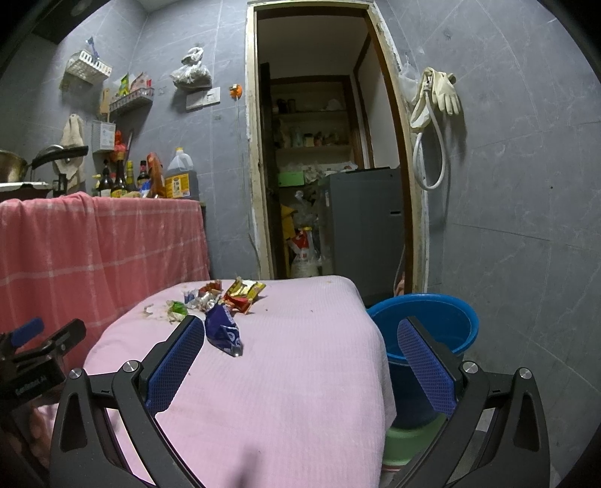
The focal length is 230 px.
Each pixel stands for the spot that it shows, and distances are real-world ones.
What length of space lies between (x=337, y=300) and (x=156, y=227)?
1.664 feet

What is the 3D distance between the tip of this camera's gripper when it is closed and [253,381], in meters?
0.125

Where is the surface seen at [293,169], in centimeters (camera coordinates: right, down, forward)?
(-4.9, -77.3, 213.0)

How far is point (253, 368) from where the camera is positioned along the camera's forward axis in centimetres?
21.8

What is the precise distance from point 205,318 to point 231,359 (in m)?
0.125

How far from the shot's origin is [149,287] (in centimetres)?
49.8

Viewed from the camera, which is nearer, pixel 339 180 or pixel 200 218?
pixel 200 218

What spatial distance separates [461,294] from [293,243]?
1.333 metres

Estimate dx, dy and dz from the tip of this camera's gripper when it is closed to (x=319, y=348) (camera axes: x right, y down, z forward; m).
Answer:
(0.024, 0.078, 0.122)

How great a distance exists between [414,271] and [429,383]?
1.064 m

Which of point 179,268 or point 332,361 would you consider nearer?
point 332,361

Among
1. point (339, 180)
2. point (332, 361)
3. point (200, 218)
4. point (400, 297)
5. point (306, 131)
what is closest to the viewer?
point (332, 361)

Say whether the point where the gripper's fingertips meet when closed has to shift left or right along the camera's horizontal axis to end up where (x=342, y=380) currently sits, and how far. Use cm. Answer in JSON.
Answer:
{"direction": "right", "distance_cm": 4.4}

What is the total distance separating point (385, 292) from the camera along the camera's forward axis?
138.2cm

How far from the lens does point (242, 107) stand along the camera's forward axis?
0.850m

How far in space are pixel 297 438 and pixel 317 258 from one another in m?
1.786

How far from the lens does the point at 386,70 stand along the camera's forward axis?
866mm

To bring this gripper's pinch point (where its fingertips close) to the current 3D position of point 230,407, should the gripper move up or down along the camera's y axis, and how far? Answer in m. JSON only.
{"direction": "down", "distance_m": 0.102}

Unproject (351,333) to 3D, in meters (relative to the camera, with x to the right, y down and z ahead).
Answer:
(0.068, 0.105, 0.275)

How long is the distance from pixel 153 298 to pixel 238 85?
36.84 inches

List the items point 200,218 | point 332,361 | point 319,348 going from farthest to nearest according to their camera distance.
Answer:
point 200,218, point 319,348, point 332,361

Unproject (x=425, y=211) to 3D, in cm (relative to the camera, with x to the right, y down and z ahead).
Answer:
(57.4, -17.2, 91.8)

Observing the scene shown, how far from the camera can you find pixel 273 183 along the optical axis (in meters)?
1.760

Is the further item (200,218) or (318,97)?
(318,97)

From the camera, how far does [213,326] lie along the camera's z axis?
267 mm

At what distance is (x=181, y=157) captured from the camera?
0.828 metres

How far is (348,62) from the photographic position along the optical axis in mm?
1669
